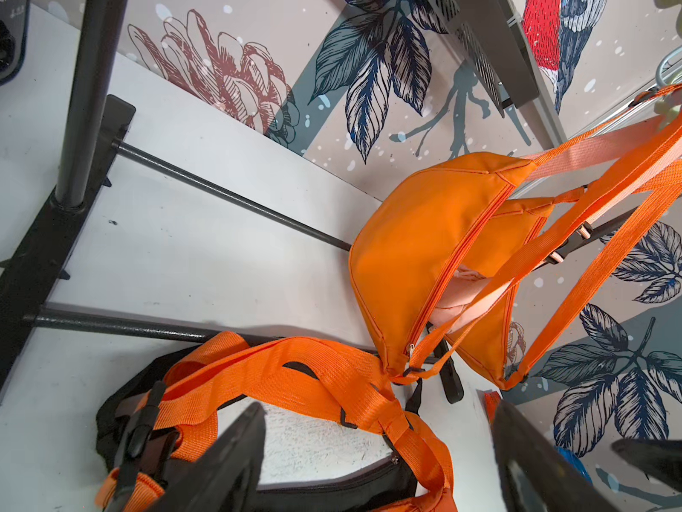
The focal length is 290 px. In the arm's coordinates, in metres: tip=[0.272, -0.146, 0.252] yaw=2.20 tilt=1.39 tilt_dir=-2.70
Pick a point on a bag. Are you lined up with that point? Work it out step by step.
Bag: pixel (449, 246)
Going straight down, the gripper lands: below the picture
Gap right in the picture ~ 0.158 m
Gap up in the picture ~ 0.232 m
Picture right, in the arm's axes = (cos(yaw), sin(yaw)) = (cos(2.20), sin(2.20)) = (-0.589, 0.808)
Picture up, in the arm's axes = (-sin(yaw), cos(yaw)) = (-0.808, -0.589)
Move = gap right * picture right + gap up * picture up = 0.158 * (-0.589, 0.808) + 0.232 * (-0.808, -0.589) = (-0.281, -0.009) m
Goal = tip + move = (0.272, -0.146) + (-0.281, -0.009) = (-0.009, -0.155) m
Length of the move = sqrt((-0.281)**2 + (-0.009)**2) = 0.281 m
Lined up (within 0.02 m)? 0.281 >= 0.02, so no
